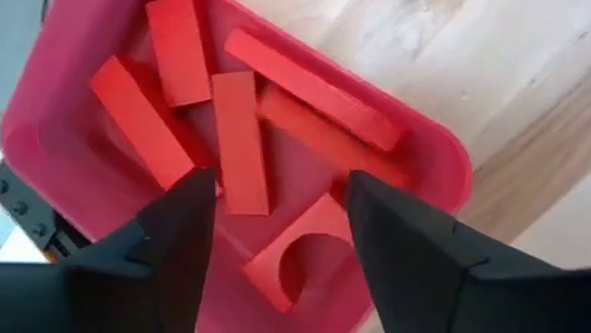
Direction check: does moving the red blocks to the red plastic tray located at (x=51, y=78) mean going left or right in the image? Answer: Left
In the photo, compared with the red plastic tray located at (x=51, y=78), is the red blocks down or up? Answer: Down
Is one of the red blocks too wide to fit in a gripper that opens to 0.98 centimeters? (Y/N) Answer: Y
